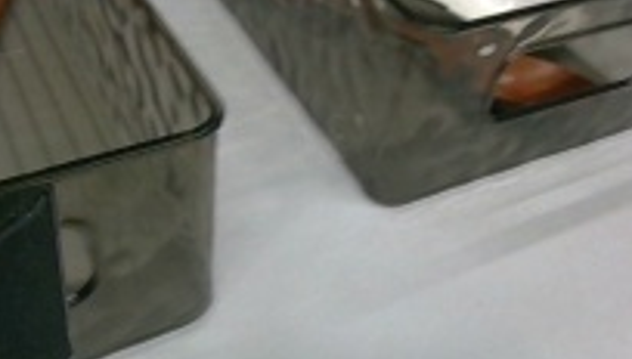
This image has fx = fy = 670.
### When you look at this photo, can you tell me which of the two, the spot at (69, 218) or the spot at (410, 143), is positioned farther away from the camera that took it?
The spot at (410, 143).

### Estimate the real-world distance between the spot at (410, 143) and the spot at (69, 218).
11.9cm.

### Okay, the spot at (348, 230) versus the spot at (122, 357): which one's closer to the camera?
The spot at (122, 357).

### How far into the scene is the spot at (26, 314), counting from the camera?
8.1cm.

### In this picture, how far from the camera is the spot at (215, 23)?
32.0cm.

